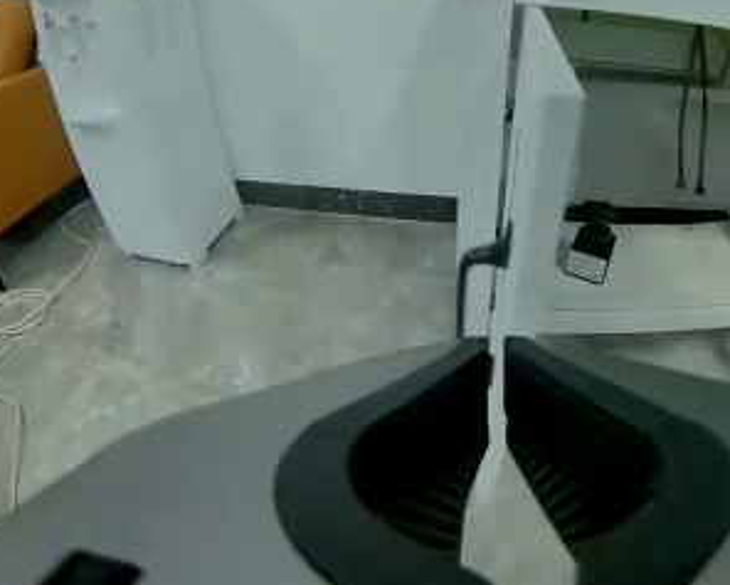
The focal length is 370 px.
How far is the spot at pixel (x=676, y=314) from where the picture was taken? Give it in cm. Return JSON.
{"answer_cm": 49.8}
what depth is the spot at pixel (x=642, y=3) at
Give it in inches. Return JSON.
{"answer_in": 8.1}
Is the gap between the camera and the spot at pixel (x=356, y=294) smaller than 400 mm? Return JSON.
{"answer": false}
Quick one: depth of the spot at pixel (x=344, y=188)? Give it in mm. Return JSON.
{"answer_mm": 1097}
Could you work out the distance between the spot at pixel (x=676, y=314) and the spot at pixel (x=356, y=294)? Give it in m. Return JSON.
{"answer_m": 0.694}
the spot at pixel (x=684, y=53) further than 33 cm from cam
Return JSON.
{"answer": true}
